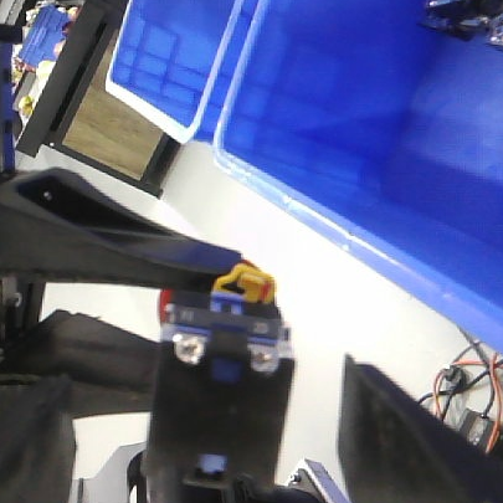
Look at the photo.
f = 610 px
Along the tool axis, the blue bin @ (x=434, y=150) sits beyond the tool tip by 39.2 centimetres.
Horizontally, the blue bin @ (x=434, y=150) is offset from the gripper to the right.
